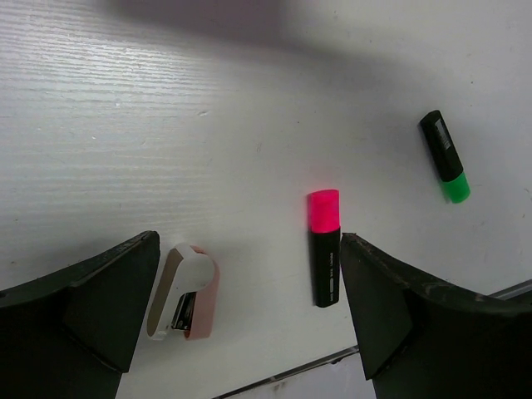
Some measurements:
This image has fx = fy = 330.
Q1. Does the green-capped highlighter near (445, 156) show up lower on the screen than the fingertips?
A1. no

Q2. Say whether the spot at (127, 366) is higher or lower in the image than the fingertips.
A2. lower

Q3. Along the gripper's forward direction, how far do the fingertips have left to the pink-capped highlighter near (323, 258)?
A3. 5.9cm

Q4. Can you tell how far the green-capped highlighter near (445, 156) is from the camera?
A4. 32.9cm

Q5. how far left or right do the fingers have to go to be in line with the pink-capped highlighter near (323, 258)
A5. right: 6.0cm

